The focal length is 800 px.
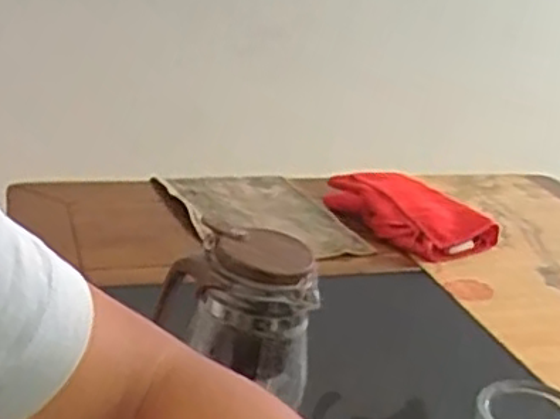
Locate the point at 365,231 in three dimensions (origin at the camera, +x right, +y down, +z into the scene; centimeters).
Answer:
(9.9, 2.6, 93.6)

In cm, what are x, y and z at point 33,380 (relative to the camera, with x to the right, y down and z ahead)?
(-8.9, 6.2, 28.6)

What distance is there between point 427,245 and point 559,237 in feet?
0.671

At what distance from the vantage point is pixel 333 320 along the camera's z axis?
86.0cm

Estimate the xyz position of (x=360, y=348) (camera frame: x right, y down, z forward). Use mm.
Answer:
(85, 147, 845)

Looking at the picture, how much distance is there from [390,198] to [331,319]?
0.165 metres

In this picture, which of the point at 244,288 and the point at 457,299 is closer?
the point at 244,288

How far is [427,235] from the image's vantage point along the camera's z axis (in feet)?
2.955

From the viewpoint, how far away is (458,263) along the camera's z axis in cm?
87.3

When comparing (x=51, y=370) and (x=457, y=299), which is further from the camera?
(x=457, y=299)

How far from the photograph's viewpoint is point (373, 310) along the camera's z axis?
83.9 cm

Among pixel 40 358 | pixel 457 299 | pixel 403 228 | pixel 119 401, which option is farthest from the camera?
pixel 403 228

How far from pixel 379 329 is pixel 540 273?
19.5 cm

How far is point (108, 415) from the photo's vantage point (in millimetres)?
321

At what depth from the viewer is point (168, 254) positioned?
90.5 centimetres

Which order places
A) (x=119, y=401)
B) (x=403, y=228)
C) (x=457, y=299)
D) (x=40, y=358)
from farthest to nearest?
(x=403, y=228) → (x=457, y=299) → (x=119, y=401) → (x=40, y=358)

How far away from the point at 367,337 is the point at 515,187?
41.4 centimetres

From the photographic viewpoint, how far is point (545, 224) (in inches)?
40.46

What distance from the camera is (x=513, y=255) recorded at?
92.5 centimetres

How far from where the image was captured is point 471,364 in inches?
30.19

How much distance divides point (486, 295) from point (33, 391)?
599 mm

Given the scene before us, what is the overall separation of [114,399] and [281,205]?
0.643 m

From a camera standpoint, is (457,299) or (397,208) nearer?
(457,299)
